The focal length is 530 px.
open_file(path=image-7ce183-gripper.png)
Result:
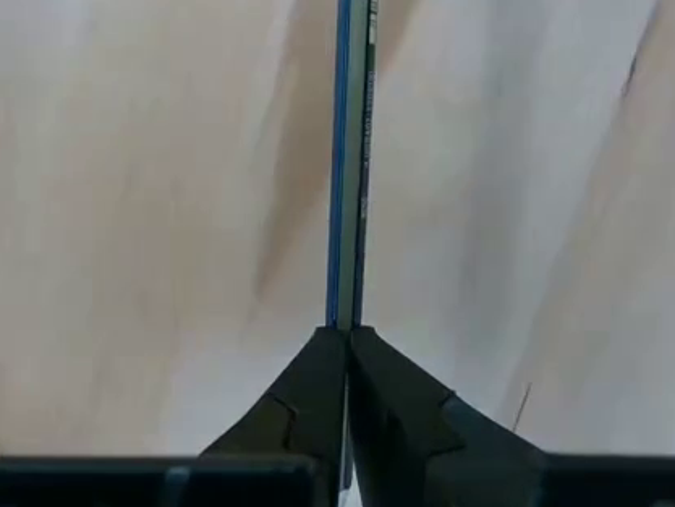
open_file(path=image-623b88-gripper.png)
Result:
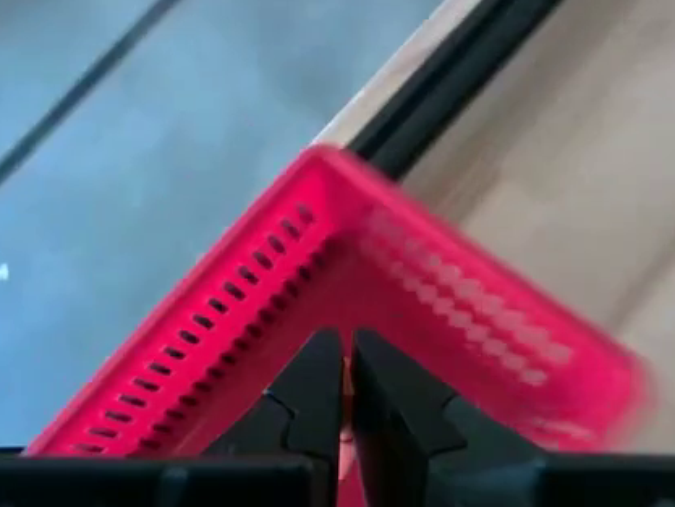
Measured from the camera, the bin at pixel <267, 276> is 19 centimetres away.
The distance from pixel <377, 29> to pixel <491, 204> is 115 centimetres.
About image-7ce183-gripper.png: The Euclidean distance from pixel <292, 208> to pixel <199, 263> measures 3 centimetres.
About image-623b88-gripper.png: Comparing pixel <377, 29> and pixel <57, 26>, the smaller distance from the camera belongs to pixel <377, 29>.
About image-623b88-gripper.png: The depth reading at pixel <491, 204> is 21 centimetres.
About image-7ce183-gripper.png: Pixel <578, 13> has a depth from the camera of 13 centimetres.
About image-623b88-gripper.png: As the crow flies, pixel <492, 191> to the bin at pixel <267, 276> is 10 centimetres.
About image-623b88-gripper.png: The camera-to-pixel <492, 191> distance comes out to 21 centimetres.
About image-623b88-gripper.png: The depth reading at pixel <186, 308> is 17 centimetres.
